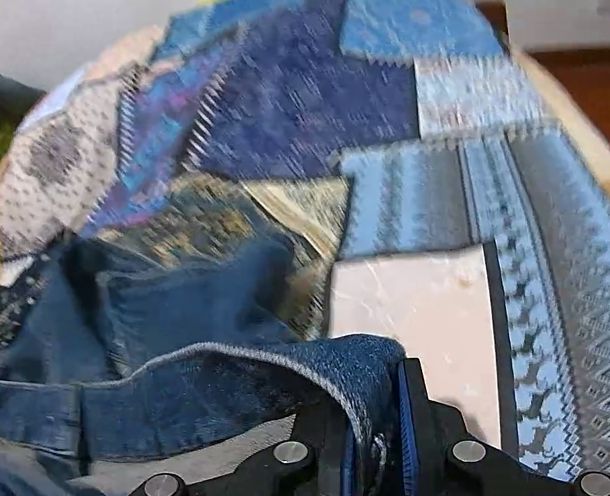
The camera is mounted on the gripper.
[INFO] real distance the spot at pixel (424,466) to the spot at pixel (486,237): 18.1 cm
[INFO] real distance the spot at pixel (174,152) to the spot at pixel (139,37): 37.0 cm
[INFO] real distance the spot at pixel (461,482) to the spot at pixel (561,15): 156.9 cm
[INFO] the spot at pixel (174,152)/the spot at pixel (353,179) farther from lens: The spot at pixel (174,152)
